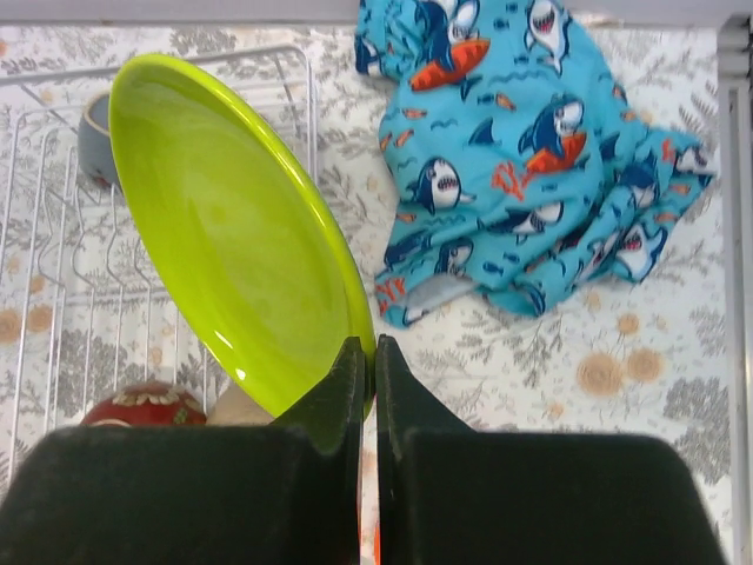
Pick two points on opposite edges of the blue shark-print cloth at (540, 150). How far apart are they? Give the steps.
True size ~ 27.9 cm
Opposite edges: (387, 163), (694, 138)
Size in pixels = sqrt((694 - 387)**2 + (163 - 138)**2) = 308 px
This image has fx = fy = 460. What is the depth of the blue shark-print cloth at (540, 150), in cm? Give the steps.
Distance = focal length * true size / size in pixels = 460 * 27.9 / 308 = 41.7 cm
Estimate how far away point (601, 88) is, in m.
0.43
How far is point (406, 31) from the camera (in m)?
0.43
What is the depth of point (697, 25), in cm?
47.9
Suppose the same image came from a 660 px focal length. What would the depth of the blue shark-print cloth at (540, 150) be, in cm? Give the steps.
Distance = focal length * true size / size in pixels = 660 * 27.9 / 308 = 59.8 cm
